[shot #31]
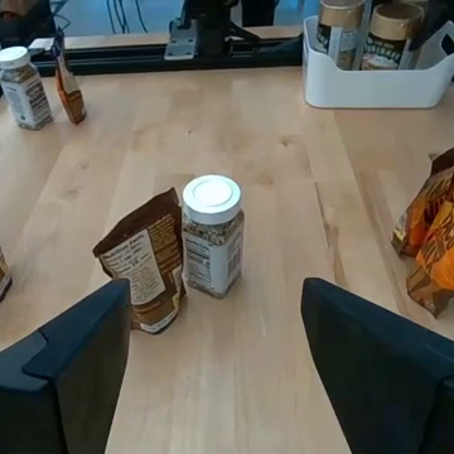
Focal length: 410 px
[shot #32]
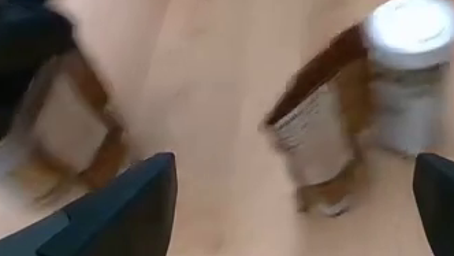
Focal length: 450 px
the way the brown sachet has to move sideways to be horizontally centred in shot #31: right.
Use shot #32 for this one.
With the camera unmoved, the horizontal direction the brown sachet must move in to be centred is left.
